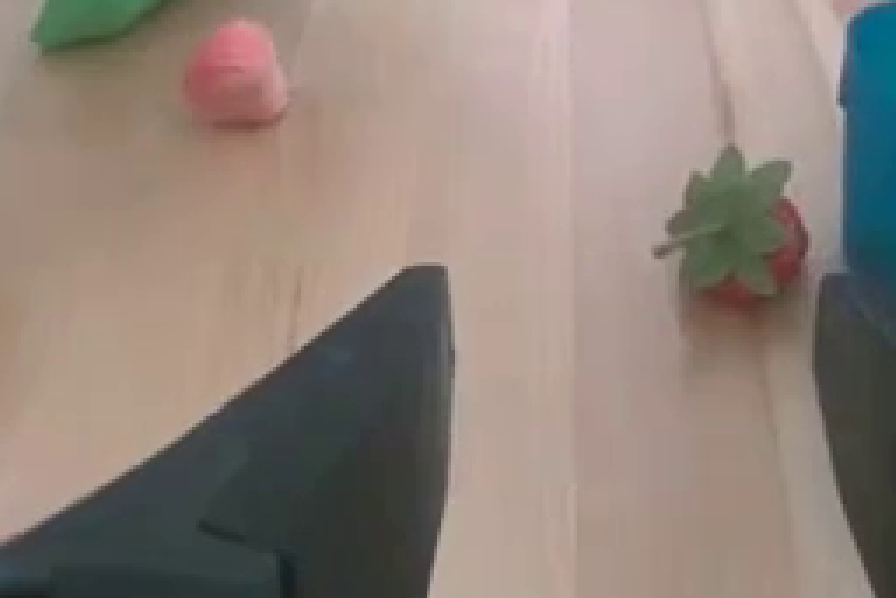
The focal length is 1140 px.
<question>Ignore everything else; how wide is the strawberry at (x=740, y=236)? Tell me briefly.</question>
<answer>1.4 in</answer>
